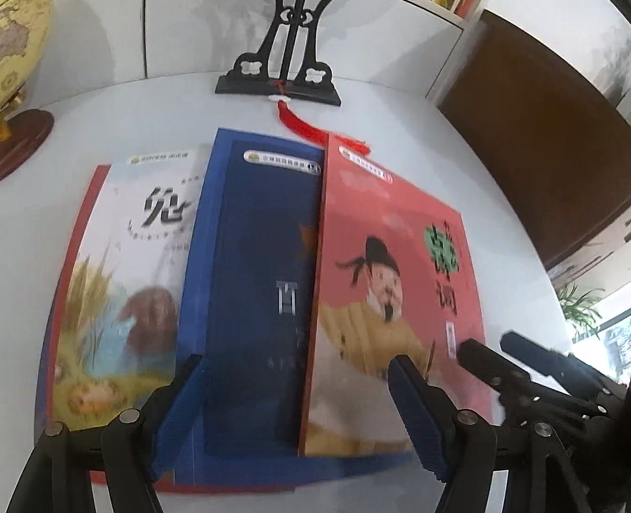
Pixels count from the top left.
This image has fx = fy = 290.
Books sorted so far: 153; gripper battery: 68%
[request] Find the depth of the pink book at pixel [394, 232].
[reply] approx. 19.6 cm
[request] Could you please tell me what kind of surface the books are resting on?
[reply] The books are lying on a smooth white surface.
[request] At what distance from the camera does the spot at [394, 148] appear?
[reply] approx. 31.4 cm
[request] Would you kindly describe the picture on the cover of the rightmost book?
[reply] It shows an illustrated bearded man wearing a black hat and a yellowish robe.
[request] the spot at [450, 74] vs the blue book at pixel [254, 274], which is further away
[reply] the spot at [450, 74]
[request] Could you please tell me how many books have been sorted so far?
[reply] So far, 153 books have been sorted.
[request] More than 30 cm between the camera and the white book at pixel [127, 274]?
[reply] no
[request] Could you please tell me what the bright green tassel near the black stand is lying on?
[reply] The tassel is red, not green.
